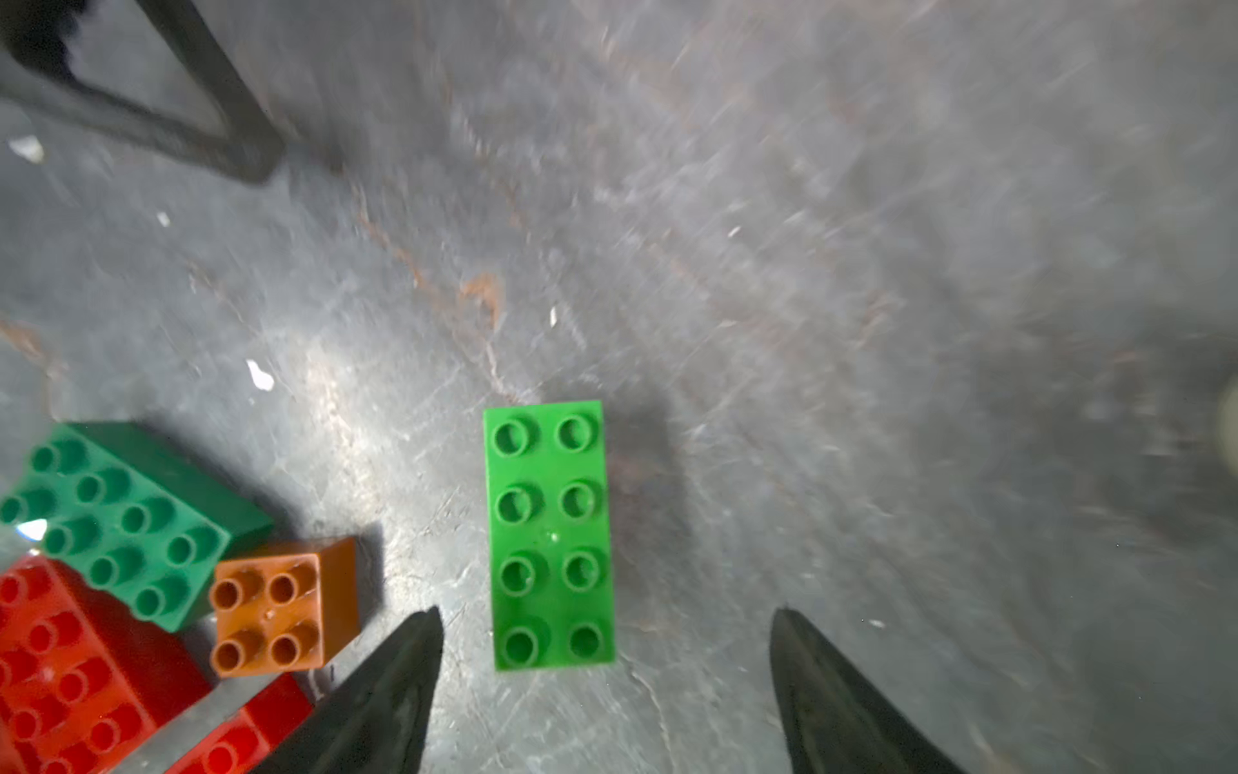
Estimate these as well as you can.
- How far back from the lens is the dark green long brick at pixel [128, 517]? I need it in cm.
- 13.0 cm from the camera.
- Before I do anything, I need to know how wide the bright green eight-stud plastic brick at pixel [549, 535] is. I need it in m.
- Close to 0.031 m.
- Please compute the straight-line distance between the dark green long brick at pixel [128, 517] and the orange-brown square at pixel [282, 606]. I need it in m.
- That's roughly 0.052 m.
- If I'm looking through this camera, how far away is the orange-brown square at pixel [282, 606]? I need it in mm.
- Around 131 mm.
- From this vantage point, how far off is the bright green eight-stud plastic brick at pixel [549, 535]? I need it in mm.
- It's about 115 mm away.
